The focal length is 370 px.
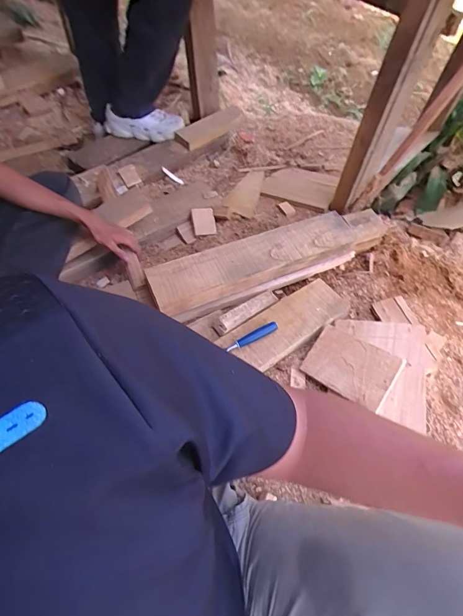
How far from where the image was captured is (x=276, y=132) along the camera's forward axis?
5.034 feet

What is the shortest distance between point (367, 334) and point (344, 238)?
28.3 cm

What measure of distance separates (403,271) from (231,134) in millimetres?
863

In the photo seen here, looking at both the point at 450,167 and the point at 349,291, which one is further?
the point at 450,167

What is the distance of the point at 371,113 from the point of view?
88.0 cm

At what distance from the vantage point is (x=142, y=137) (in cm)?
140.0

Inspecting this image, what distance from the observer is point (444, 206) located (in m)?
1.42

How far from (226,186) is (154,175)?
0.843 feet

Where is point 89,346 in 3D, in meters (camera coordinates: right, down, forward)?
(-0.061, 0.017, 0.160)

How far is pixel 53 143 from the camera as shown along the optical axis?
1.49 m

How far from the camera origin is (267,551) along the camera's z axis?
0.43 meters

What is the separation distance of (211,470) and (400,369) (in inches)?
26.38

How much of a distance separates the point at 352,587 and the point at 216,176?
50.74 inches

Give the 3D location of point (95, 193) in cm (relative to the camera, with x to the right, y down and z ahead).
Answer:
(-43.0, -36.5, 117.4)

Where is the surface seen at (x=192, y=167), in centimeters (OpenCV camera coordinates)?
(-14.8, -53.8, 141.1)

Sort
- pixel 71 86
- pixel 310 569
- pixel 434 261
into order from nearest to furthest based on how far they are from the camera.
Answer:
pixel 310 569, pixel 434 261, pixel 71 86

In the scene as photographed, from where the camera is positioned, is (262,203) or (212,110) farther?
(212,110)

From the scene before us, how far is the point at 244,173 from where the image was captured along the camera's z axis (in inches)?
54.31

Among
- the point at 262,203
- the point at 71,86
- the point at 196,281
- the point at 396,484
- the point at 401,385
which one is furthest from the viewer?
the point at 71,86

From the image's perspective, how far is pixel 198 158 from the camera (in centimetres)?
140.2

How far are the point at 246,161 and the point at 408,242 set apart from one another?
25.84 inches

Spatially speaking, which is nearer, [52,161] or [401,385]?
[401,385]

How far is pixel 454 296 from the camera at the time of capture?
41.40 inches
